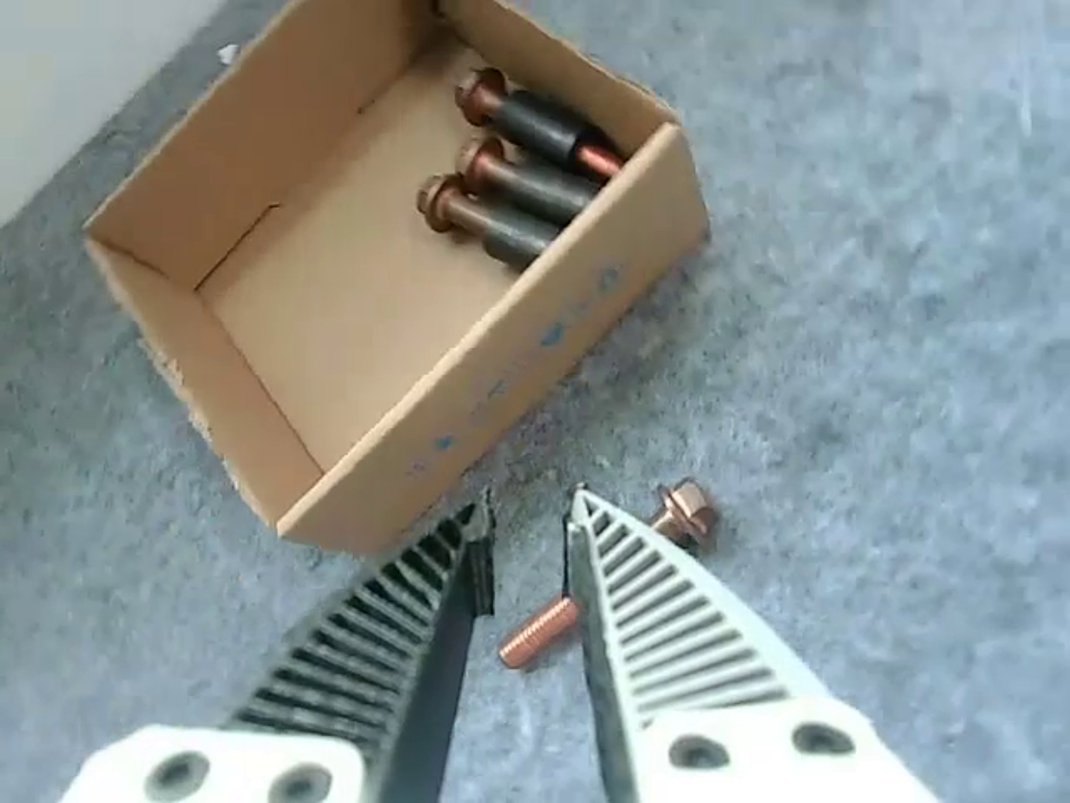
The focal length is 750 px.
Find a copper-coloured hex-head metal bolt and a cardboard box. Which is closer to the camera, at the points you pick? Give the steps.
Copper-coloured hex-head metal bolt: pixel (686, 517), depth: about 20.1 cm
Cardboard box: pixel (346, 350), depth: about 27.6 cm
Depths: 20.1 < 27.6
Answer: copper-coloured hex-head metal bolt
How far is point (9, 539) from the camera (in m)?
0.316
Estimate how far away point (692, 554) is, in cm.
21.3
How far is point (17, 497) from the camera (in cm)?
32.2
